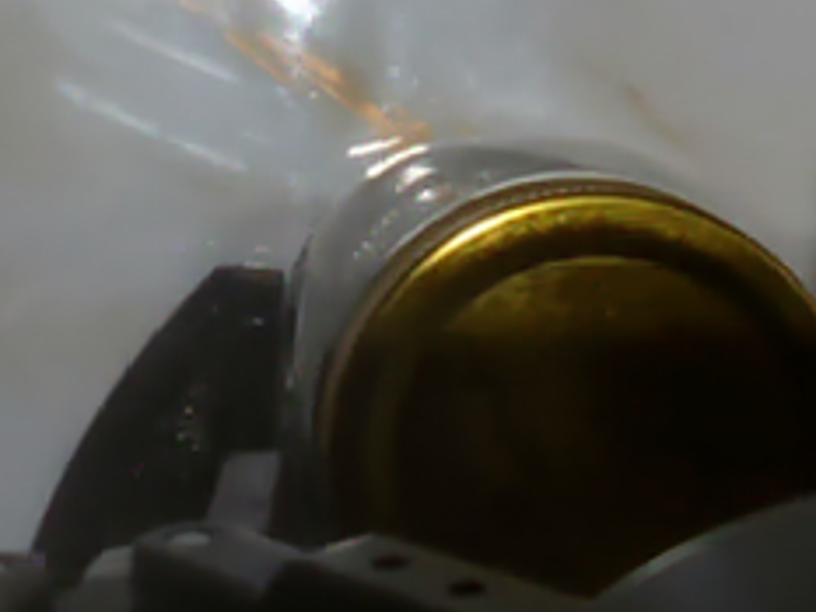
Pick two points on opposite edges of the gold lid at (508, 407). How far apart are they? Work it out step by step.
Physical size ≈ 6.5 cm
Opposite edges: (330, 486), (795, 283)
Size in pixels = √((795 - 330)² + (486 - 283)²) = 507 px
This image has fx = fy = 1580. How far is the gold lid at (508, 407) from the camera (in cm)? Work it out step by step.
Distance from the camera = focal length · physical size / size in pixels = 1580 · 6.5 / 507 = 20.3 cm
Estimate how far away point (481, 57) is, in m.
0.294
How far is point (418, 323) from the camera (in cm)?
20.0
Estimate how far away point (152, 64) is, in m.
0.292
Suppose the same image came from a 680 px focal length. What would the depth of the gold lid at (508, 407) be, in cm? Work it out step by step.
Distance from the camera = focal length · physical size / size in pixels = 680 · 6.5 / 507 = 8.7 cm
